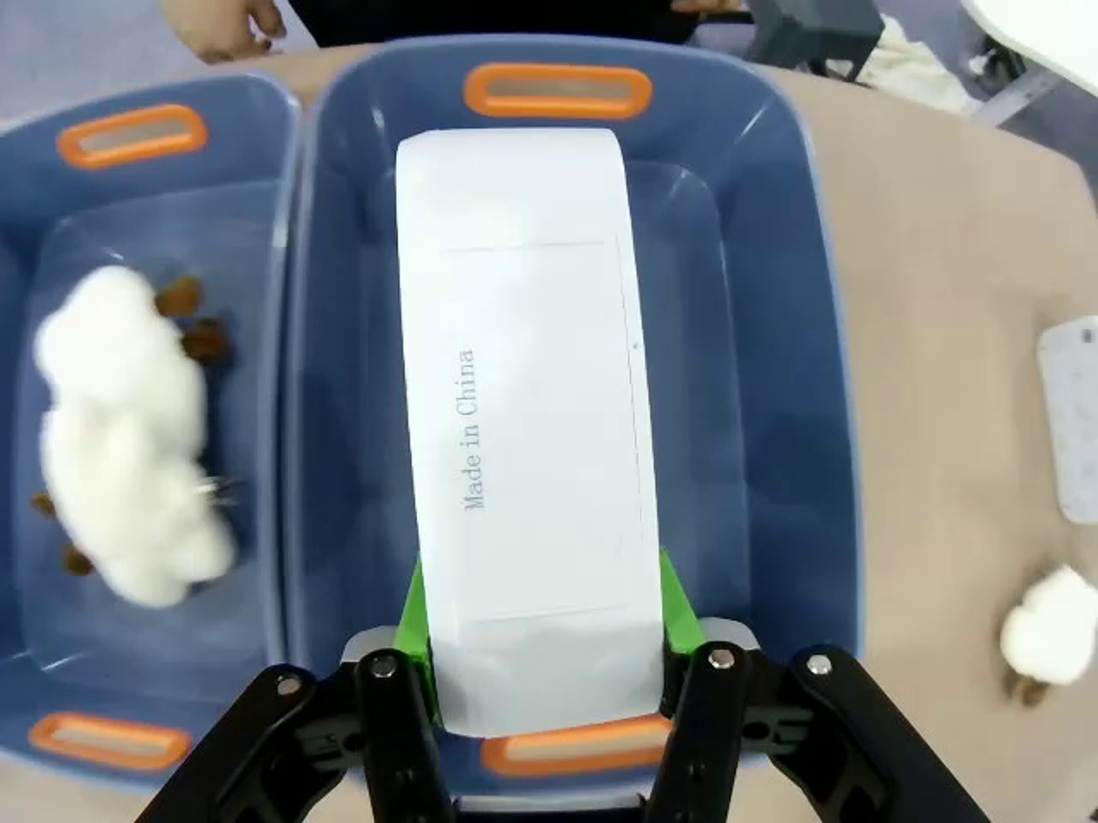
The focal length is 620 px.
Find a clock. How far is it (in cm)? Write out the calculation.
Position in the image: (534, 498)
Opposite edges: (411, 438), (649, 420)
Size in pixels = sqrt((649 - 411)^2 + (438 - 420)^2) = 239 px
Real size ≈ 4.7 cm
Depth = focal length * real size / size in pixels = 620 * 4.7 / 239 = 12.2 cm
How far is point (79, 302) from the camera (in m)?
0.22
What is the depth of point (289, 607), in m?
0.18
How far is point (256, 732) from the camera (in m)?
0.09
